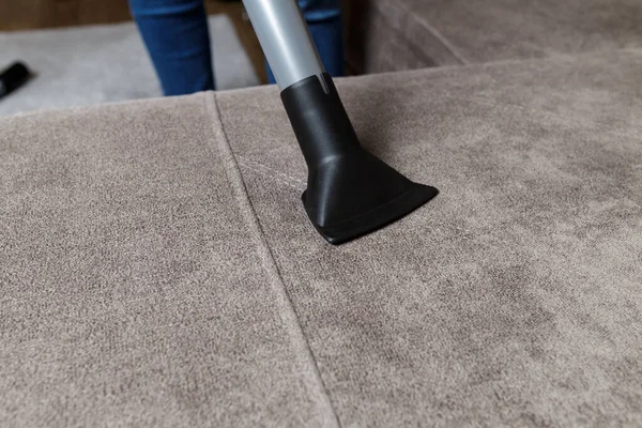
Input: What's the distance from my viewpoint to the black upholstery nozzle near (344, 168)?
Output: 71.0 centimetres.
